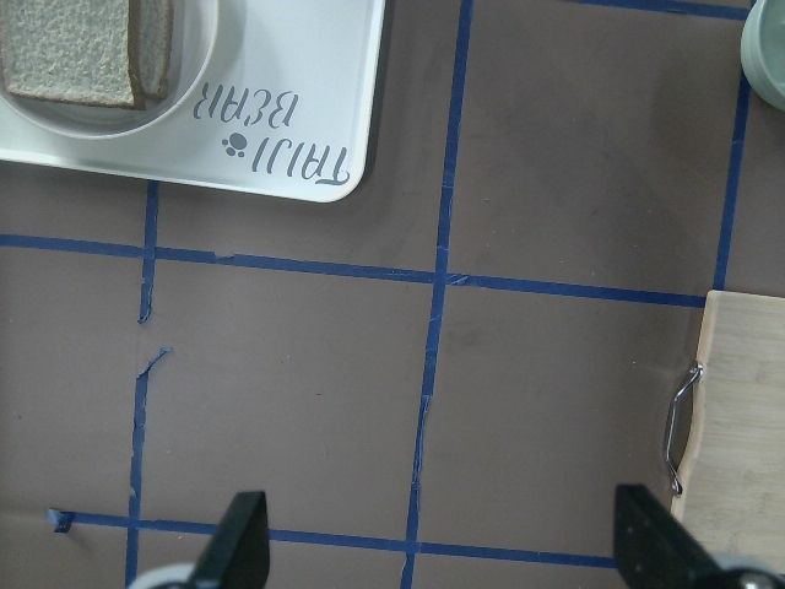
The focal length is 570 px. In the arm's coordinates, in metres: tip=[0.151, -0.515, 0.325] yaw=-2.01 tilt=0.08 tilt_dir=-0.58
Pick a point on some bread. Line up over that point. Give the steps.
Bread: pixel (66, 49)
Going straight down, the gripper lands at: (406, 351)
Error right in the picture ~ -0.251 m
Error up in the picture ~ 0.241 m
Picture right, in the arm's axes = (cos(yaw), sin(yaw)) = (cos(-2.01), sin(-2.01)) = (-0.425, -0.905)
Picture up, in the arm's axes = (-sin(yaw), cos(yaw)) = (0.905, -0.425)
Move = error right * picture right + error up * picture up = -0.251 * (-0.425, -0.905) + 0.241 * (0.905, -0.425) = (0.325, 0.125) m
Goal = tip + move = (0.151, -0.515) + (0.325, 0.125) = (0.476, -0.390) m
Length of the move = sqrt(0.325**2 + 0.125**2) = 0.348 m
Lined up to begin with (within 0.02 m)? 0.348 >= 0.02, so no
